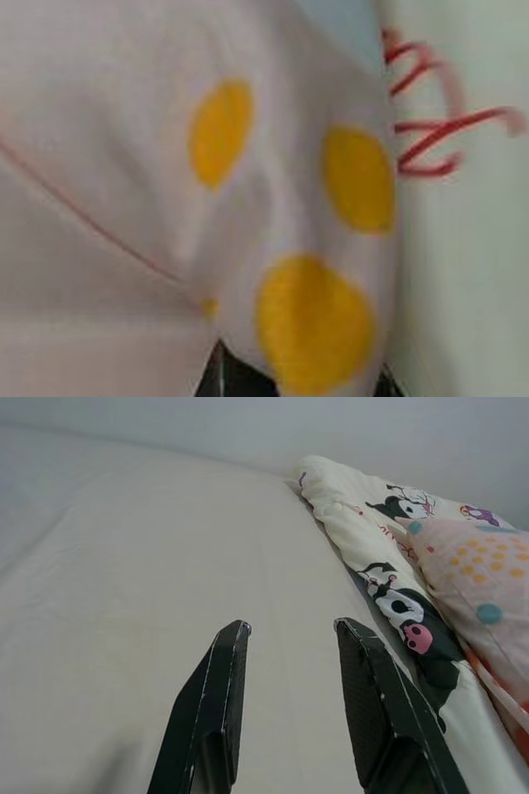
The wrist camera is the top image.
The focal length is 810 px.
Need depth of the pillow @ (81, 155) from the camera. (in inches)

Maybe 4.2in.

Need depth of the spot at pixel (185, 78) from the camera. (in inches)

Maybe 3.7in.

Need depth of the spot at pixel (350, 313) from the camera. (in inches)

Maybe 3.1in.

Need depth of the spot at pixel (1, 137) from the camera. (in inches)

Maybe 4.4in.

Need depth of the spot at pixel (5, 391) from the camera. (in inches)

Maybe 4.4in.

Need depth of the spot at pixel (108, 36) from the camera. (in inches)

Maybe 4.0in.

